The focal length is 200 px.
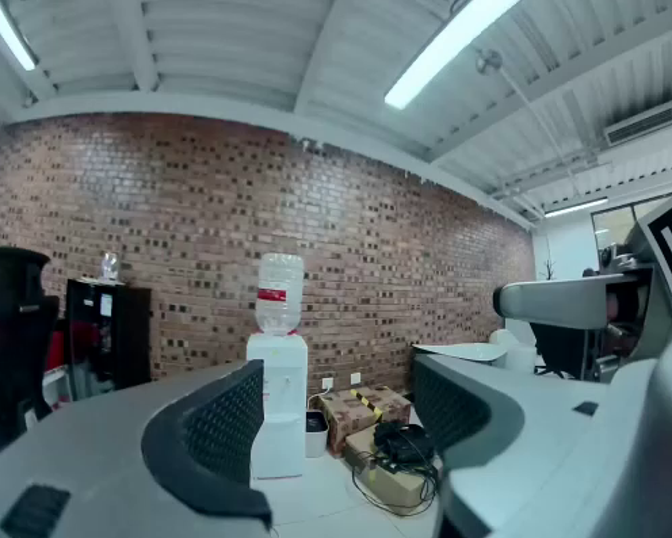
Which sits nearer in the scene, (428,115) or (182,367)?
(182,367)

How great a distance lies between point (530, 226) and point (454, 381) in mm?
5712

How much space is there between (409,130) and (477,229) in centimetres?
168.0

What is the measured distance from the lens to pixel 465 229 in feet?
7.865

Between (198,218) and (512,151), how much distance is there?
3.581 metres

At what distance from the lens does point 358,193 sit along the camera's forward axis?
1792mm

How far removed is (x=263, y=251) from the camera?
144.5 centimetres

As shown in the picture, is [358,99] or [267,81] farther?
[358,99]

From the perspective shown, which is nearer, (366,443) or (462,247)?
(366,443)

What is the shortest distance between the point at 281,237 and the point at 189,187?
79.4 centimetres

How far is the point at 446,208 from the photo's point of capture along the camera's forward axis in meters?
2.276

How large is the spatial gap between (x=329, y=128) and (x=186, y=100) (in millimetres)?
1356

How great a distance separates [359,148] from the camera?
1839mm

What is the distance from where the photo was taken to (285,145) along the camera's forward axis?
155.0 centimetres

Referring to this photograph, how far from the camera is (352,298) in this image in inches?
66.57

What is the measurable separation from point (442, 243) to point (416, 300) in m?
0.777

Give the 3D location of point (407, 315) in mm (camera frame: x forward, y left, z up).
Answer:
(1900, -688, -455)

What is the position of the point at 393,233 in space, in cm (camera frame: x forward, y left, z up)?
(190.8, -55.8, 34.1)

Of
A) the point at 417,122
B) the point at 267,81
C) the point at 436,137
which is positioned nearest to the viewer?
the point at 267,81

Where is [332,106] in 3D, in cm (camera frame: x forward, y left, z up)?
(170.7, 4.7, 163.9)

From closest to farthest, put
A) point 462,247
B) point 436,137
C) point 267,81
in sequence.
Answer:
point 267,81
point 436,137
point 462,247

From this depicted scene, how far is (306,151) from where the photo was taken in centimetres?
162.7

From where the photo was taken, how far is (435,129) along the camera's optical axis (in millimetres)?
1871
